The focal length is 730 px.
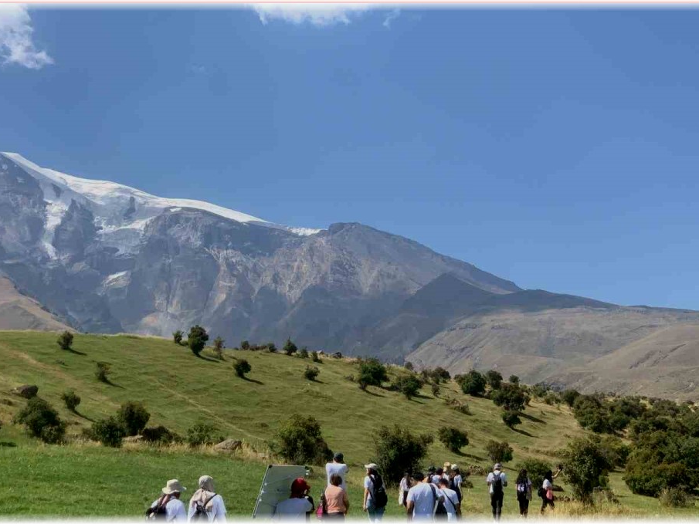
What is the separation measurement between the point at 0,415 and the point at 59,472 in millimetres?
23294

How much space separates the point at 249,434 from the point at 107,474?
36.8 m

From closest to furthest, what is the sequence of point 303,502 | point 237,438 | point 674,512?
1. point 303,502
2. point 674,512
3. point 237,438

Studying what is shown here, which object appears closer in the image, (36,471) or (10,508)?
(10,508)

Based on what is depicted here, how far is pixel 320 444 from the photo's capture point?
50.5 meters

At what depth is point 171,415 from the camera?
64.9 m

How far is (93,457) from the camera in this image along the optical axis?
31.7 metres

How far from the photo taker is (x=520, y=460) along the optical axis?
6865 centimetres

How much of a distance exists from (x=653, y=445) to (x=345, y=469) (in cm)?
4860

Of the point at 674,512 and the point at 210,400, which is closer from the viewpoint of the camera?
the point at 674,512

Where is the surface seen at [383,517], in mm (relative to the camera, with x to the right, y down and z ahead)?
(1150, 8672, 24713)

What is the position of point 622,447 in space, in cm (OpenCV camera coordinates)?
(2560, 1745, 6848)

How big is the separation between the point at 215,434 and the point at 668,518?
1518 inches

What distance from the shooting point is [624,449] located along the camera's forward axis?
67669mm

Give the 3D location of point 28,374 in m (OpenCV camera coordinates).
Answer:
(-30.47, 10.73, 68.97)

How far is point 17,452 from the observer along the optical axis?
31167mm

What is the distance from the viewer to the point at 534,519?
80.9 feet

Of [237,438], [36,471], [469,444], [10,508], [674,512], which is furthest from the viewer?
[469,444]

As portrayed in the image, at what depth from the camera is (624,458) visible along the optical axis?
2625 inches

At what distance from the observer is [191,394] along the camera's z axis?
7429 centimetres

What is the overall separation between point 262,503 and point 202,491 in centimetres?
192

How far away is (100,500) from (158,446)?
15.7 metres

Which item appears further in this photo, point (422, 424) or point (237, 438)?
point (422, 424)
